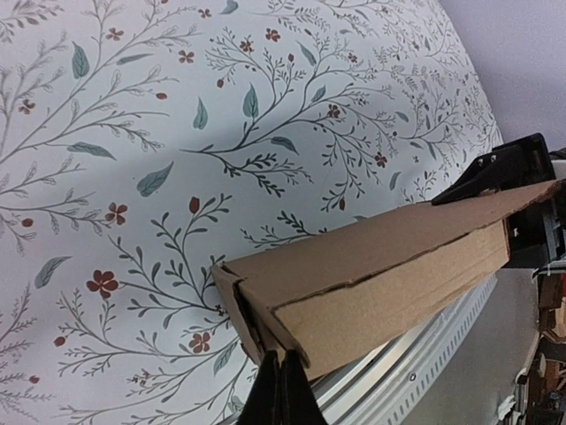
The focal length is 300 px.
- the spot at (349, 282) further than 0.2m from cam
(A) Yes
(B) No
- B
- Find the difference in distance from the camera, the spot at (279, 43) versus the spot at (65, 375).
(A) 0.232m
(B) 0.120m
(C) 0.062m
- B
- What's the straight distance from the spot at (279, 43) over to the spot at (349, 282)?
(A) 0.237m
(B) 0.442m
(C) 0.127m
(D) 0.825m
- A
